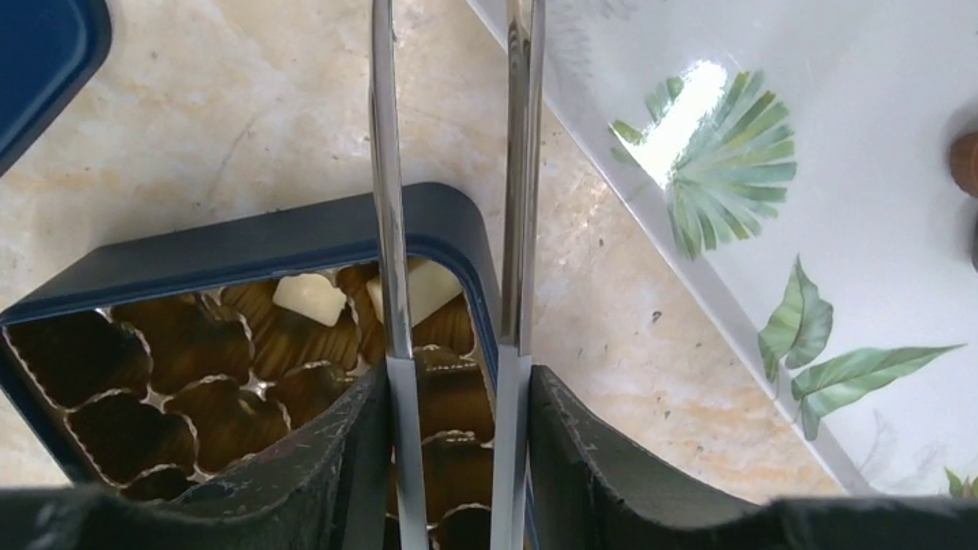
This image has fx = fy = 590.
<question>Would you say the gripper sits to the left of the leaf-print tray seen at (x=768, y=91)?
a) Yes b) No</question>
<answer>a</answer>
<question>To bring the brown cell insert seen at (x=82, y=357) to the leaf-print tray seen at (x=768, y=91), should the robot move it toward the left or the right side of the image?
a) right b) left</question>
<answer>a</answer>
<question>Would the fingertips undershoot the level of the matte navy lid were the gripper moved 0.06 m forward along its axis?
a) Yes b) No</question>
<answer>a</answer>
<question>To place the leaf-print tray seen at (x=768, y=91) at the matte navy lid, which direction across the image would it travel, left or right?
a) left b) right</question>
<answer>a</answer>
